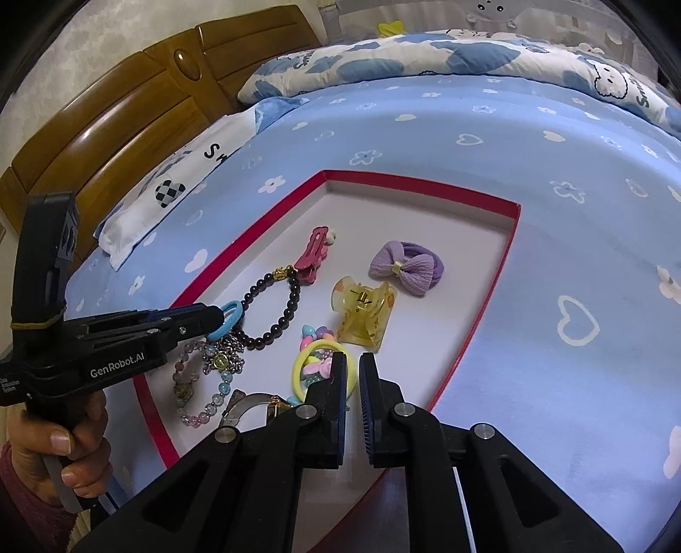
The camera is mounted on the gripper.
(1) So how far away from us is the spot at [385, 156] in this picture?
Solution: I'd say 29.7 cm.
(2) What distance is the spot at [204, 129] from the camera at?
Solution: It's roughly 77.5 cm from the lens.
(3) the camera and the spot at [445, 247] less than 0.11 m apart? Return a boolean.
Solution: false
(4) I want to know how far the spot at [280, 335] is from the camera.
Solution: Around 18.1 cm.
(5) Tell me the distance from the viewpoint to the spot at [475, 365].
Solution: It's roughly 13.0 cm from the lens.
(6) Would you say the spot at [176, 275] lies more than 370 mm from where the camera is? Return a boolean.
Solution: false
